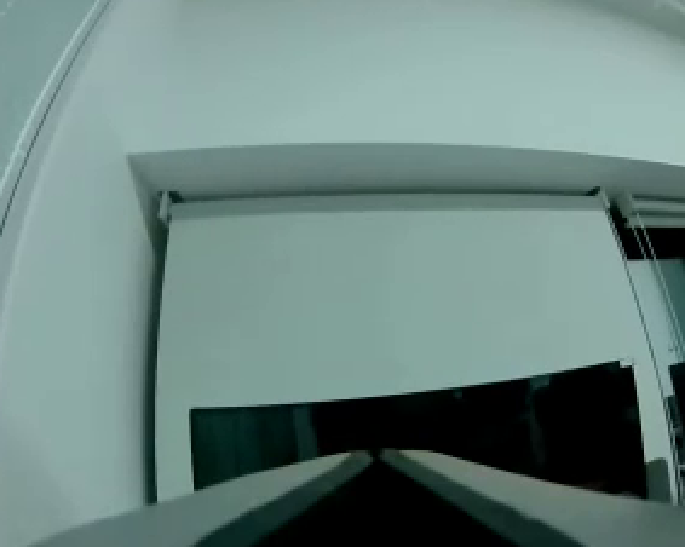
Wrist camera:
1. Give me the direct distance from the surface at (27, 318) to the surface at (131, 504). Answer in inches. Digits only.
18.2
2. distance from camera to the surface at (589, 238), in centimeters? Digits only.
92.8
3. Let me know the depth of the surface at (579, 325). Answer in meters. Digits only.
0.824
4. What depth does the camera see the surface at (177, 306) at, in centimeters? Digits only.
79.0
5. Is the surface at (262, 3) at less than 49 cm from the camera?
No.
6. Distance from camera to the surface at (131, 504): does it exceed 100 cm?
No.
